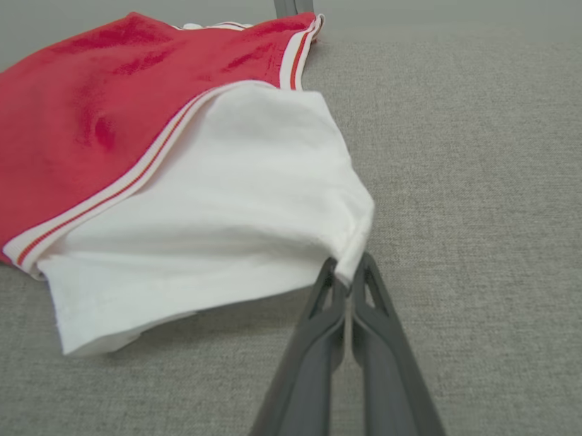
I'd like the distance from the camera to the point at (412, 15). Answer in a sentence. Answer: The camera is separated from the point at (412, 15) by 0.603 meters.
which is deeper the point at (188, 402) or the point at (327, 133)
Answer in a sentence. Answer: Seen from the camera, of the point at (188, 402) and the point at (327, 133) the further one is the point at (327, 133).
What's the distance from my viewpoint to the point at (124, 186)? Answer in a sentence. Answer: The distance from the camera to the point at (124, 186) is 0.164 meters.
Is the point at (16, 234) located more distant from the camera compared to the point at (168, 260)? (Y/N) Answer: Y
